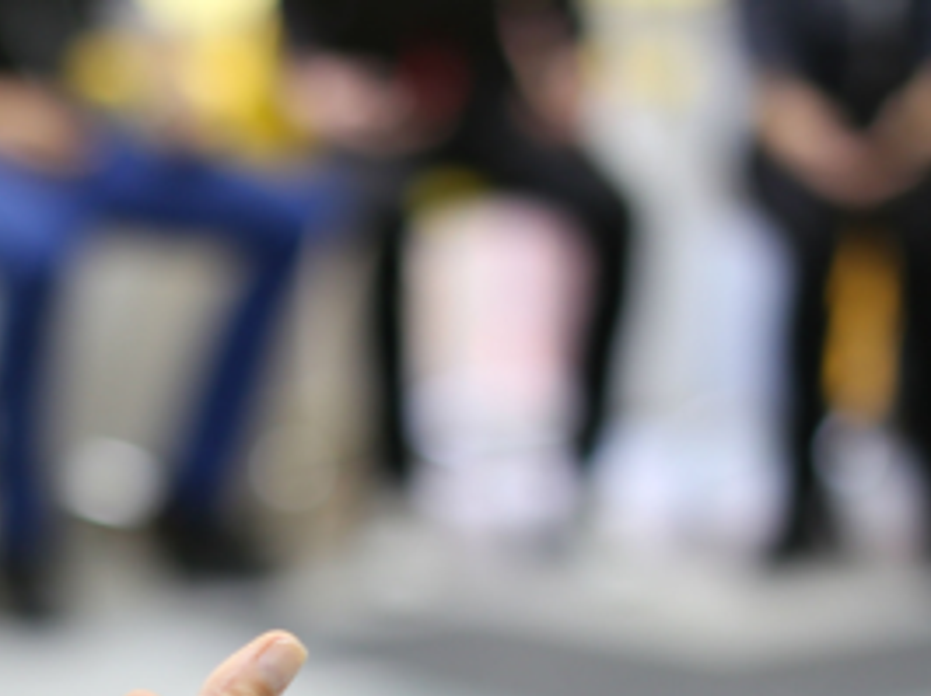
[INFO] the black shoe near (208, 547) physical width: 0.3 ft
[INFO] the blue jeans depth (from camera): 8.5 ft
